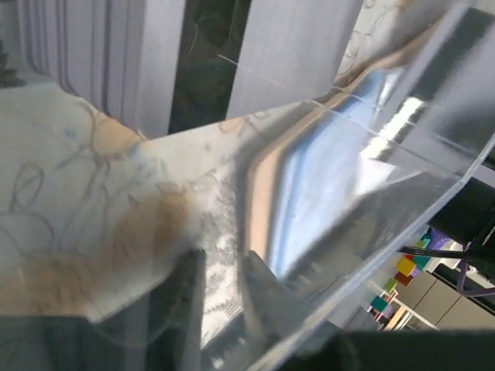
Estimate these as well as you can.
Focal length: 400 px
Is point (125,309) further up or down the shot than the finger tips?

down

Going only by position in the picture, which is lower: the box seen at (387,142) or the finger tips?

the finger tips

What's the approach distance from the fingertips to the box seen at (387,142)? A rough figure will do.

7 centimeters

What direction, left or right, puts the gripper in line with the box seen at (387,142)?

right

